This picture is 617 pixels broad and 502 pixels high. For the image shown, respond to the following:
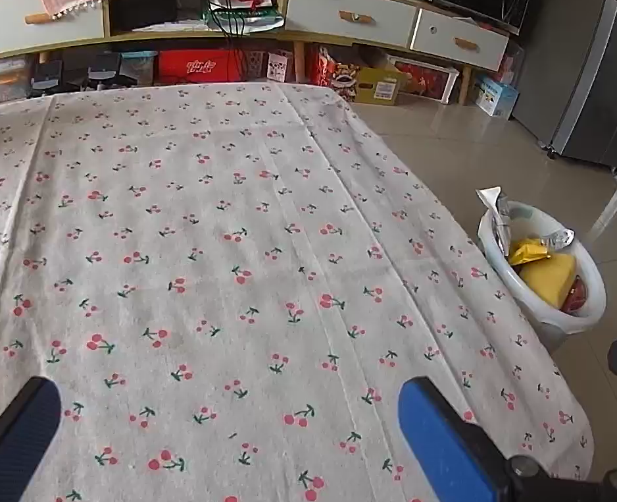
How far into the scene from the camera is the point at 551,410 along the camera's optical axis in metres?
0.261

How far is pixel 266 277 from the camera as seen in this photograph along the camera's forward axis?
0.290 meters

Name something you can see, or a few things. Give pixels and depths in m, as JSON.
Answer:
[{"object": "bench", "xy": [219, 262], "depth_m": 0.292}]

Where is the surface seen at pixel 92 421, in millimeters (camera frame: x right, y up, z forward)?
(-116, -96, 186)

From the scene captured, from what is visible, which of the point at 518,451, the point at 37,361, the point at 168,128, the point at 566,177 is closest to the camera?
the point at 37,361

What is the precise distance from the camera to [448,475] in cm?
8.2

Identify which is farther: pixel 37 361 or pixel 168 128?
pixel 168 128

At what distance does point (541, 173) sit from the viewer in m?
1.365

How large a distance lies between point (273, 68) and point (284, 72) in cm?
4.1

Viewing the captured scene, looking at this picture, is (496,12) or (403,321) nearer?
(403,321)

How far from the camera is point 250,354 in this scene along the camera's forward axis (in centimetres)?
24.3

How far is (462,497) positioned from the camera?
74 mm

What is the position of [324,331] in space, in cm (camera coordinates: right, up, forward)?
(1.1, -5.3, 26.7)

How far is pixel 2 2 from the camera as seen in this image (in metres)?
0.750

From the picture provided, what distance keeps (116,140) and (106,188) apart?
8.3cm

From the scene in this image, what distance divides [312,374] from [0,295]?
0.219 m

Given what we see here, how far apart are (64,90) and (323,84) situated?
0.850 m

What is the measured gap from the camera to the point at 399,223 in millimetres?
367
